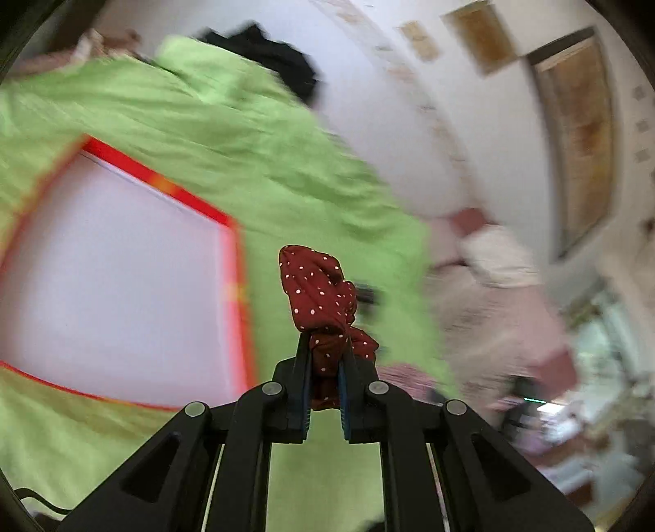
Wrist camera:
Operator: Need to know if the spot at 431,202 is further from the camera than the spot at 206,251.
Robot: yes
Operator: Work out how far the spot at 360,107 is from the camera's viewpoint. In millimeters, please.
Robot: 777
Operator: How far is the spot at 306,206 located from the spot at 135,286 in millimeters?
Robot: 487
